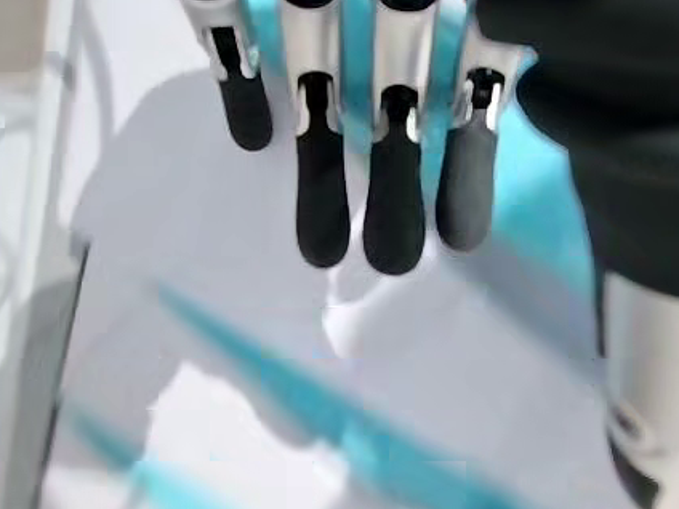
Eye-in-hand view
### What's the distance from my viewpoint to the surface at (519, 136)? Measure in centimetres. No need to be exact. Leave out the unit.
14

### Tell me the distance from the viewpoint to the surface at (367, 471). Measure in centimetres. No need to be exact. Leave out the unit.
19

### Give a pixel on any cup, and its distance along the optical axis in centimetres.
not found

